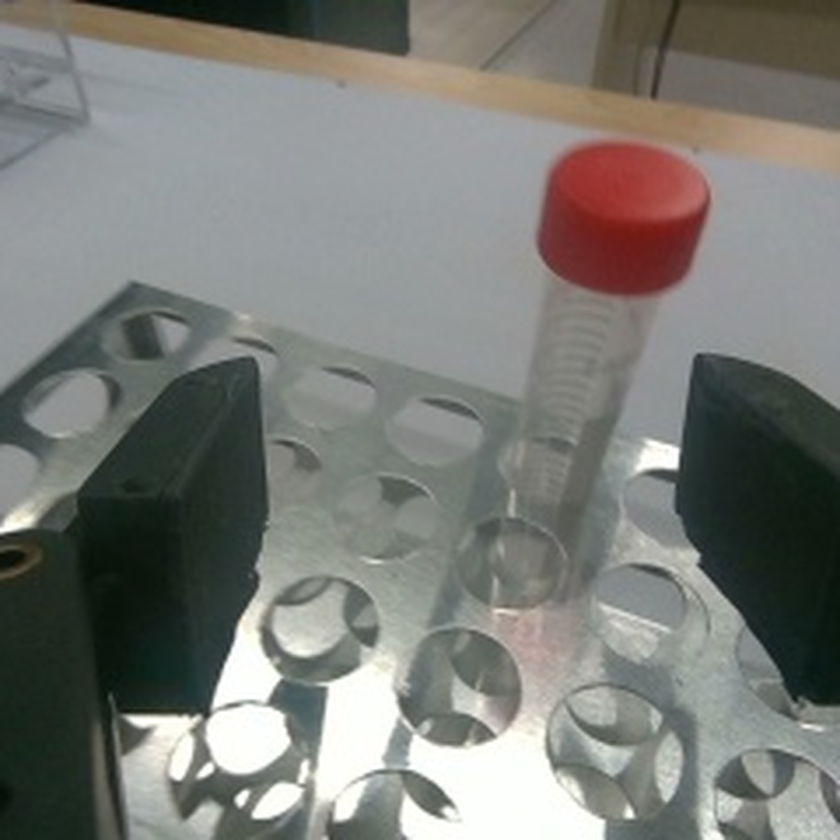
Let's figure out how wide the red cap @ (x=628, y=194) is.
approx. 1.9 centimeters
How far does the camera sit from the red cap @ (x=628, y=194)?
approx. 9.3 centimeters
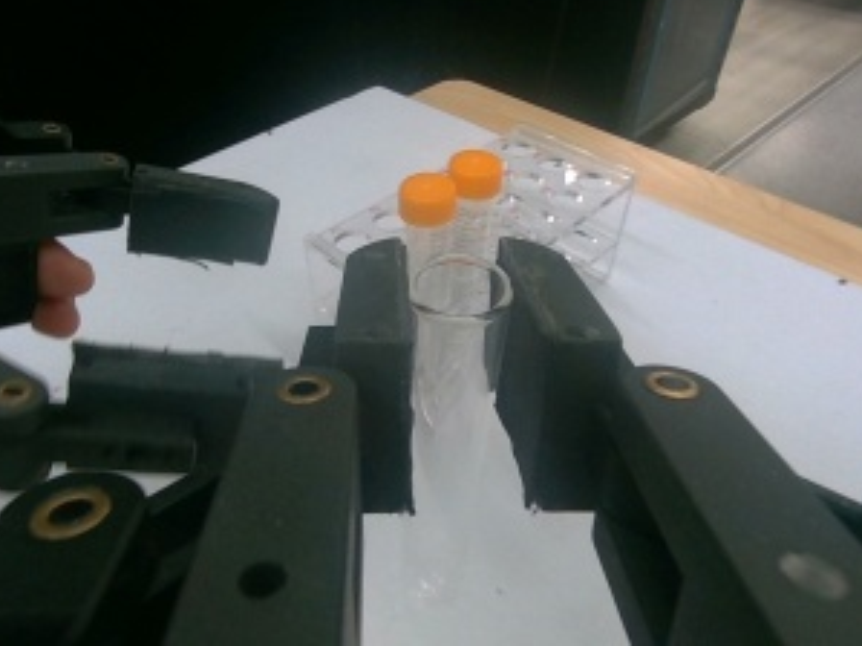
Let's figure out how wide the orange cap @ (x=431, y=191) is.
approx. 1.9 centimeters
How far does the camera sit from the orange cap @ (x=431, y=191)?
approx. 22.4 centimeters
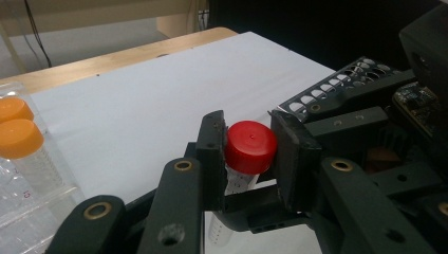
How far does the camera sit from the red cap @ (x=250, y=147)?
approx. 9.5 centimeters
